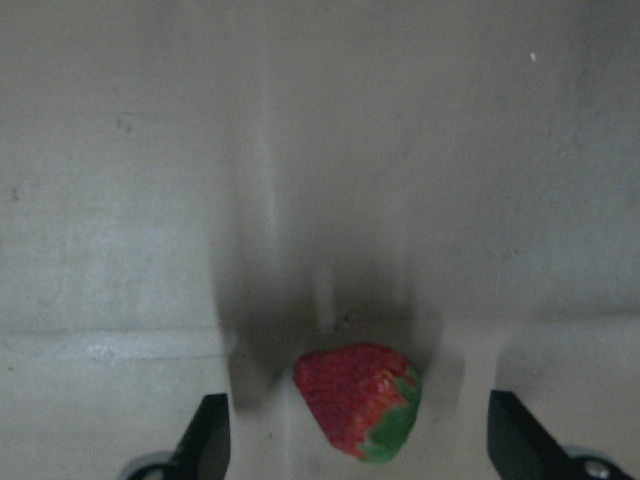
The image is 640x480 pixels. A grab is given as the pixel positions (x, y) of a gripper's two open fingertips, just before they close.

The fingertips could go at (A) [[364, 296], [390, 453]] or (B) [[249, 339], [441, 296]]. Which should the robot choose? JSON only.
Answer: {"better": "A", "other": "slips"}

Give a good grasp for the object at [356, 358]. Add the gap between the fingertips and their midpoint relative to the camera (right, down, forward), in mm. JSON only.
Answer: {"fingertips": [[262, 394], [450, 361]], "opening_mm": 59, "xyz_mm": [10, 43, 145]}

